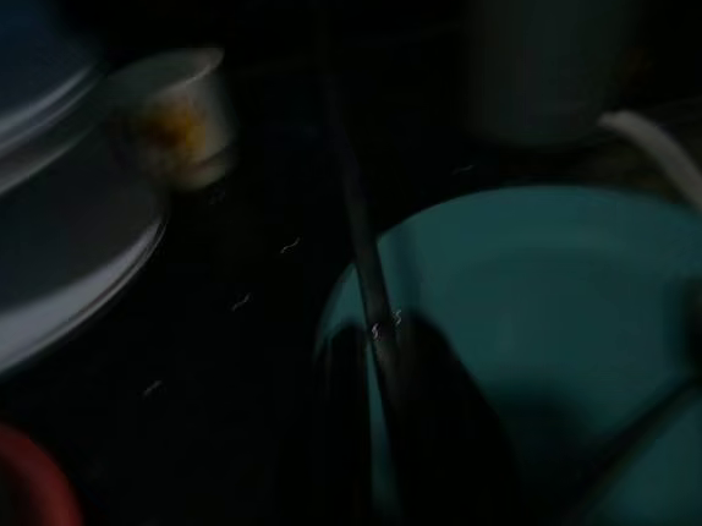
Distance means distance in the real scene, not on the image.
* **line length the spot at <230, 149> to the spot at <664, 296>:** 308 mm.
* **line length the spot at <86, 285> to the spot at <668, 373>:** 303 mm.
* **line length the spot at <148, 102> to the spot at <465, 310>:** 247 mm.
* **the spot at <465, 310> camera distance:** 256 mm.
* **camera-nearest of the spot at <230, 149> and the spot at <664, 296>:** The spot at <664, 296>.
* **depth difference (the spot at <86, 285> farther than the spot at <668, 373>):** 85 mm.
